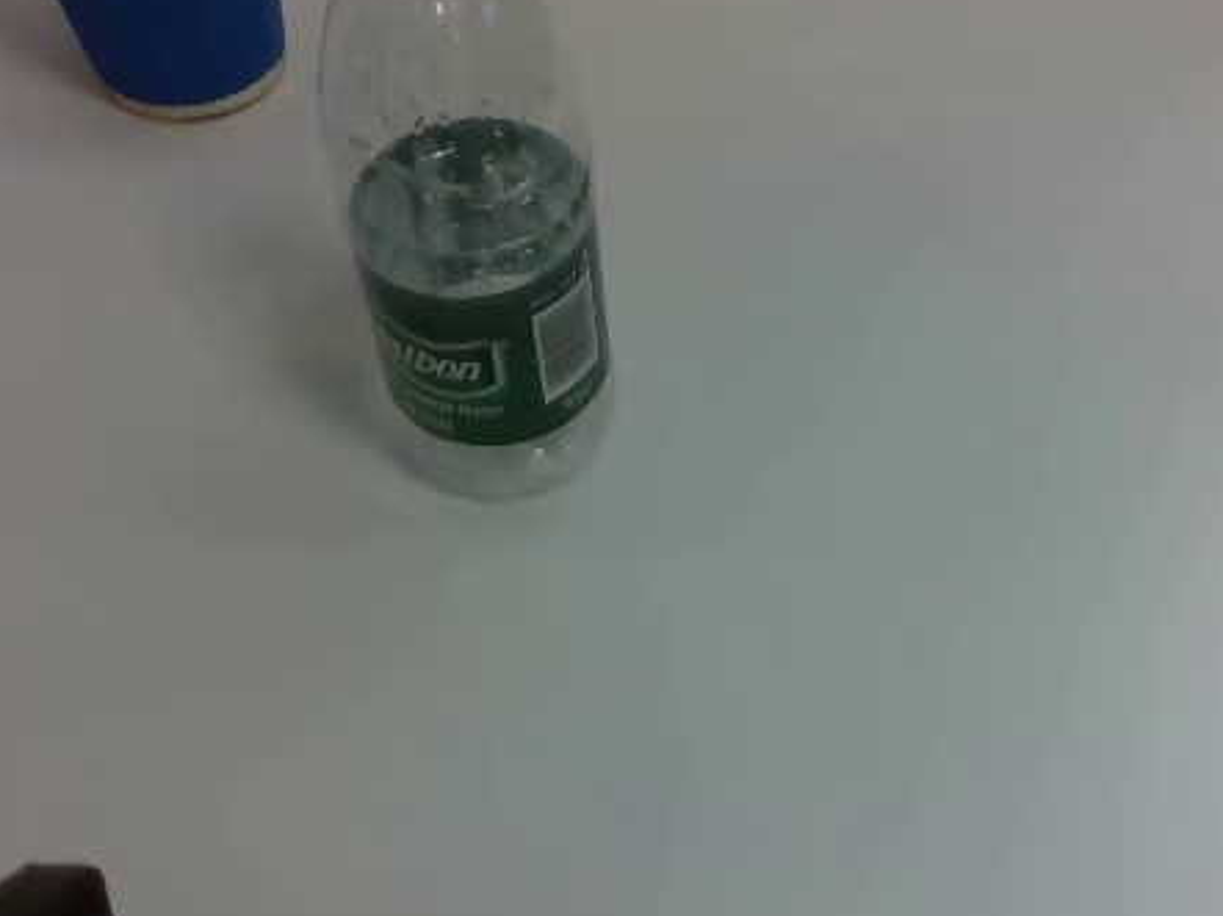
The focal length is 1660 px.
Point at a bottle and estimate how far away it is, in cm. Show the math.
Position in the image: (455, 139)
Edges: (348, 223), (592, 172)
Apparent span = sqrt((592 - 348)^2 + (223 - 172)^2) = 249 px
Real span: about 5.7 cm
Distance = focal length * real span / apparent span = 1660 * 5.7 / 249 = 38.0 cm
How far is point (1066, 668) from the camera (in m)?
0.420
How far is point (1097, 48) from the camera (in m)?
0.575
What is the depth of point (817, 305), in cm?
49.6
